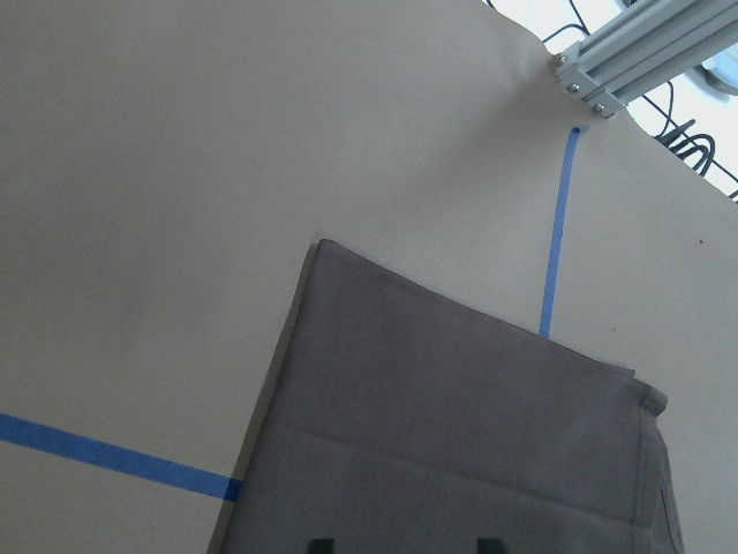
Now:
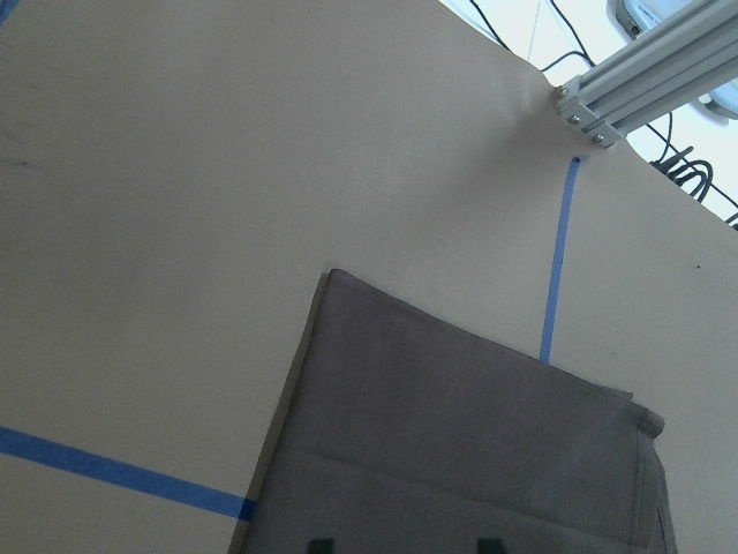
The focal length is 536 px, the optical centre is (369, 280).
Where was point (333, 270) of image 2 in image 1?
[323, 240]
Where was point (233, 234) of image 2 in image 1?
[215, 203]
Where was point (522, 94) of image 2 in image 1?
[520, 60]
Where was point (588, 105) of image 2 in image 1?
[588, 72]
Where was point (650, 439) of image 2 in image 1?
[653, 416]
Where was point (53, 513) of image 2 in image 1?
[24, 494]
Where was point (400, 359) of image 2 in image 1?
[394, 334]
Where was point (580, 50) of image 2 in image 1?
[580, 24]
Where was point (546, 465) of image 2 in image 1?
[546, 443]
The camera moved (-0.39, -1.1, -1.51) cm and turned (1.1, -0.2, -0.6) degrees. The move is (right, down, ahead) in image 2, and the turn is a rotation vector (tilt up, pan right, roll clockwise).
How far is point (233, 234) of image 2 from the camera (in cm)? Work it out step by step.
In image 1: (215, 203)
Lens distortion: small
Without the rotation = (215, 203) rotated by (-1.1, 0.2, 0.6) degrees = (218, 212)
Parallax in y = 212 - 234 = -22 px
Pixels from centre = 212 - 280 = -68 px
Depth = (focal length × move down - pixels from centre × move ahead) / parallax = (536 × (-1.1) - (-68) × (-1.51)) / (-22) = (-589.6 - 102.68) / (-22) = -692.28 / (-22) = 31.5 cm
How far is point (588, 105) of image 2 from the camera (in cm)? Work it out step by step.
In image 1: (588, 72)
Lens distortion: small
Without the rotation = (588, 72) rotated by (-1.1, 0.2, 0.6) degrees = (591, 86)
Parallax in y = 86 - 105 = -19 px
Pixels from centre = 86 - 280 = -194 px
Depth = (focal length × move down - pixels from centre × move ahead) / parallax = (536 × (-1.1) - (-194) × (-1.51)) / (-19) = (-589.6 - 292.94) / (-19) = -882.54 / (-19) = 46.4 cm
